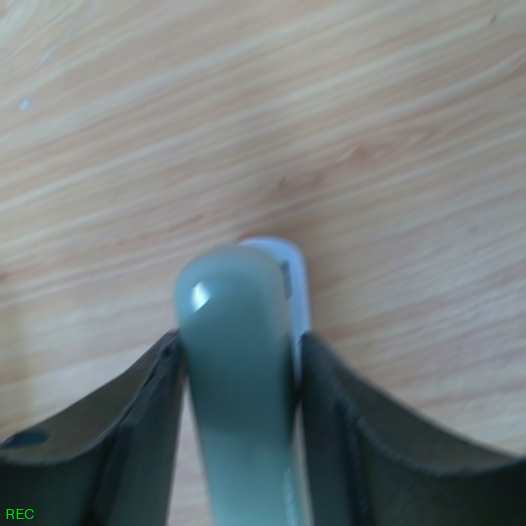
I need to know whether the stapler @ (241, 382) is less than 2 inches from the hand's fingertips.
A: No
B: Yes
B
